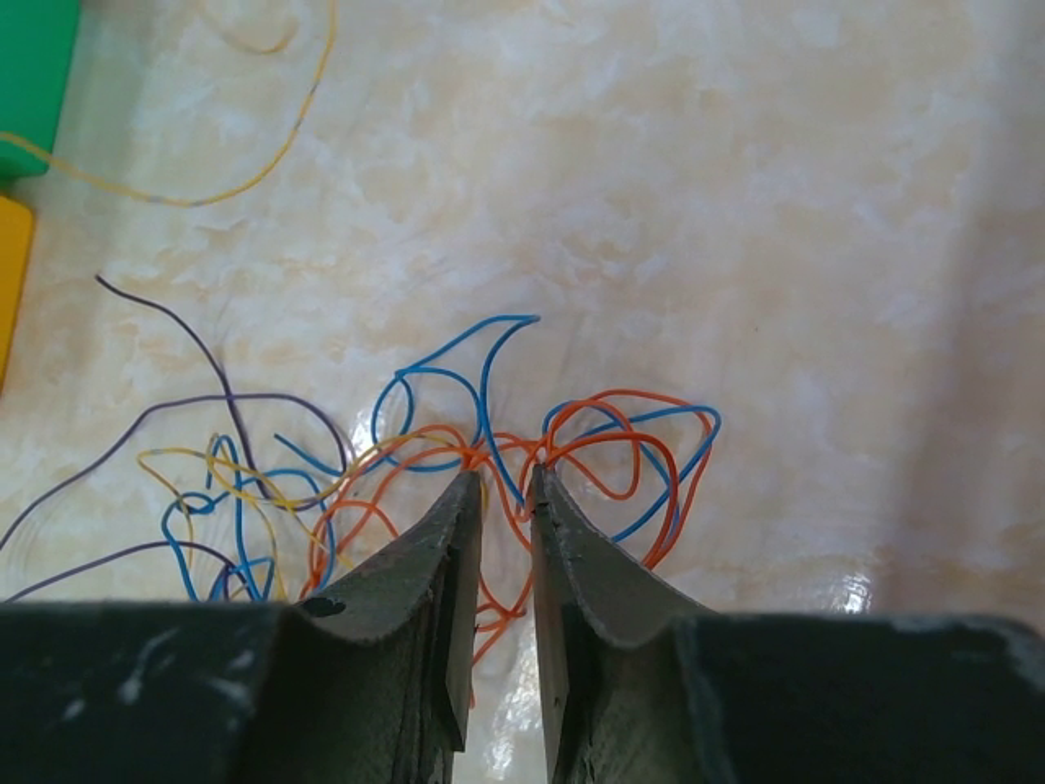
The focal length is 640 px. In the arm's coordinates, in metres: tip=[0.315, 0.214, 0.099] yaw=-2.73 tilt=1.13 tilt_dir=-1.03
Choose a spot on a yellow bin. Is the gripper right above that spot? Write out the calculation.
Yellow bin: pixel (17, 219)
Going straight down, the gripper lands at: (570, 508)
Gap right in the image ~ -0.265 m
Gap up in the image ~ 0.141 m
Image right, in the arm's axes = (cos(yaw), sin(yaw)) = (cos(-2.73), sin(-2.73)) = (-0.916, -0.400)
Image up, in the arm's axes = (-sin(yaw), cos(yaw)) = (0.400, -0.916)
Move = gap right * image right + gap up * image up = -0.265 * (-0.916, -0.400) + 0.141 * (0.400, -0.916) = (0.299, -0.023) m
New position = tip + move = (0.315, 0.214) + (0.299, -0.023) = (0.614, 0.191) m
Distance to move = sqrt(0.299**2 + (-0.023)**2) = 0.300 m
Lined up (within 0.02 m)? 0.300 >= 0.02, so no
